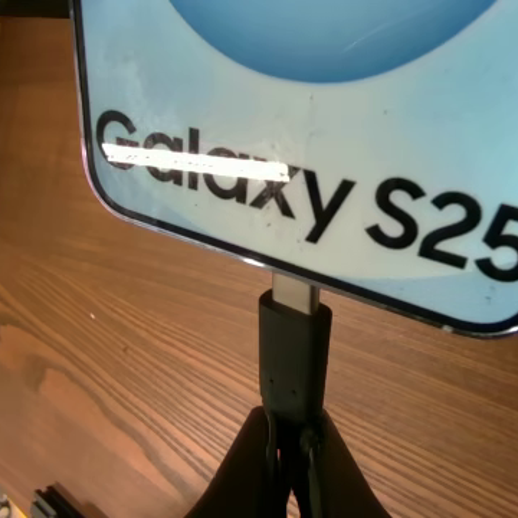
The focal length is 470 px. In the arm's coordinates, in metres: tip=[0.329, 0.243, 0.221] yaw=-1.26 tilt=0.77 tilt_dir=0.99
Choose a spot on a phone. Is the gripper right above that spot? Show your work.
Phone: at (370, 143)
Going straight down, the gripper lands at: (487, 361)
Error right in the picture: about 0.033 m, ignoring height (the point only appears left of the landing spot because of the viewpoint)
Error up in the picture: about 0.042 m
Picture right, in the arm's axes = (cos(yaw), sin(yaw)) = (cos(-1.26), sin(-1.26)) = (0.306, -0.952)
Picture up, in the arm's axes = (-sin(yaw), cos(yaw)) = (0.952, 0.306)
Move = error right * picture right + error up * picture up = 0.033 * (0.306, -0.952) + 0.042 * (0.952, 0.306) = (0.050, -0.019) m
Goal = tip + move = (0.329, 0.243) + (0.050, -0.019) = (0.379, 0.224) m
Distance to move = sqrt(0.050^2 + (-0.019)^2) = 0.053 m
Lined up (within 0.02 m)? 0.053 >= 0.02, so no
